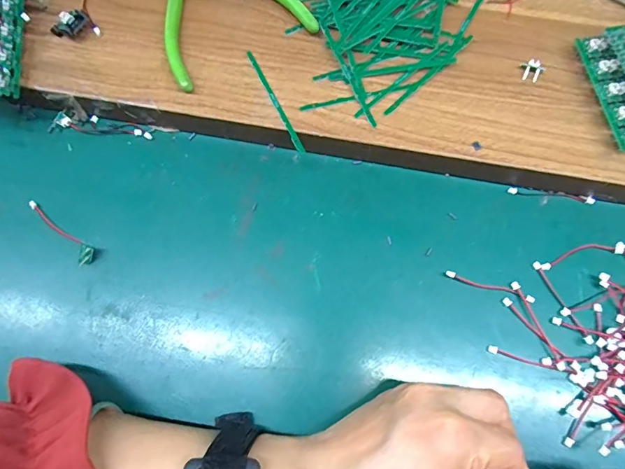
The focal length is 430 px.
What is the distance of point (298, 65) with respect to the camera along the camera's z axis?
0.300 metres

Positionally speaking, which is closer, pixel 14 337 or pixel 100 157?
pixel 14 337

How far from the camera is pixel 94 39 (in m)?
0.306

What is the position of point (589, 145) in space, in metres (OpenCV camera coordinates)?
(0.182, -0.058, 0.280)

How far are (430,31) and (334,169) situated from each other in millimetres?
119

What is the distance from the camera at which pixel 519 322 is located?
271 millimetres

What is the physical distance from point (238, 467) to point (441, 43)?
0.949 ft

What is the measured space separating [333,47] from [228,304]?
0.620ft

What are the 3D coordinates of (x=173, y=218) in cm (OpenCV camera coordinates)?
(-9.7, -1.1, 29.7)

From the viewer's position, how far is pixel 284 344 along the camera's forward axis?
0.271 meters

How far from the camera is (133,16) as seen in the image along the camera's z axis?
31.4cm

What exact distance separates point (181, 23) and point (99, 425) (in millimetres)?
266

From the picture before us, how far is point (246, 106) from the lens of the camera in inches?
11.40

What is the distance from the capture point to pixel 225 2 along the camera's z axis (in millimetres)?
316

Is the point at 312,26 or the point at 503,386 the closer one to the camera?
the point at 503,386

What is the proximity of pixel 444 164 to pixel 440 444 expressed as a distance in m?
0.183

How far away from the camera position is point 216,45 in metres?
0.306

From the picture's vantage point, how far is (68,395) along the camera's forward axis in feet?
0.736

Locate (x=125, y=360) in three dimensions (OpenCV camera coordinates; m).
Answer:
(-0.117, 0.079, 0.268)

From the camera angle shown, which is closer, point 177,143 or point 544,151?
point 544,151

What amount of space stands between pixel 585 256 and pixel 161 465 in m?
0.283
